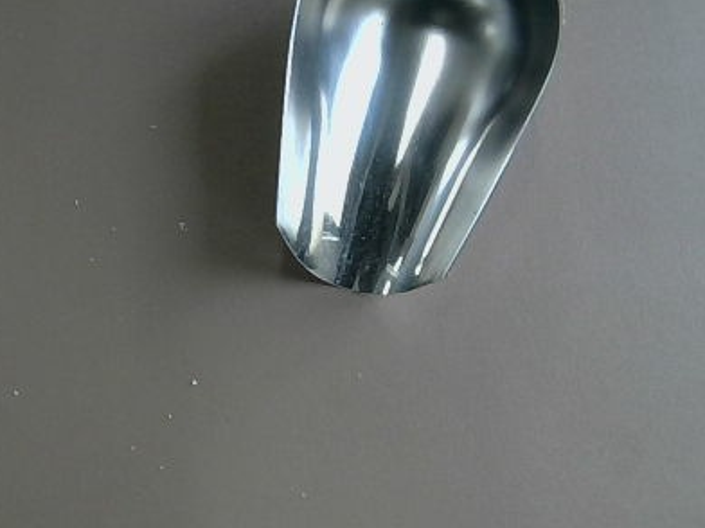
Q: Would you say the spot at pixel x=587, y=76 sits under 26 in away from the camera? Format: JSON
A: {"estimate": true}
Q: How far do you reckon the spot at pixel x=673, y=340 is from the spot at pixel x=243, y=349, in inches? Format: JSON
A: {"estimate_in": 6.8}
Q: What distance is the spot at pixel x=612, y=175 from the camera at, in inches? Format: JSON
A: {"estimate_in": 13.8}
